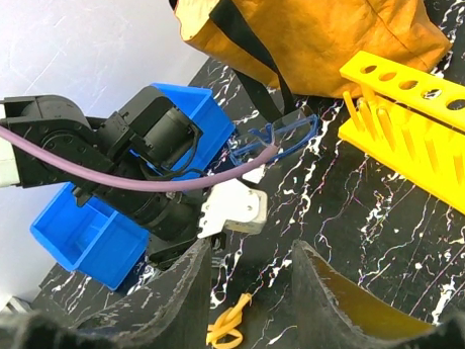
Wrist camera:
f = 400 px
### Suppose the planner flips the frame vertically. Which side, right or left, holds the tan bag at pixel <317, 9>?
right

### To tow the tan bag at pixel <317, 9> toward the nearer side edge of the picture, do you pull it left?
no

